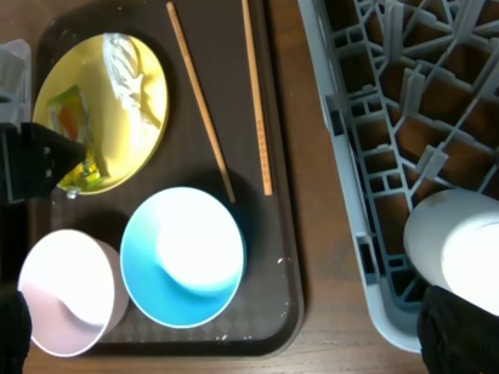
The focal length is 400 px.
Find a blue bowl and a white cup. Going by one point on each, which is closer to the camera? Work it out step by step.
Blue bowl: at (183, 254), depth ≈ 38.2 cm
White cup: at (485, 253), depth ≈ 20.7 cm
Depths: 20.7 < 38.2
Closer to the camera: white cup
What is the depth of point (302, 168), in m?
0.356
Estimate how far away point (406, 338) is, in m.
0.221
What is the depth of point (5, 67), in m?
0.335
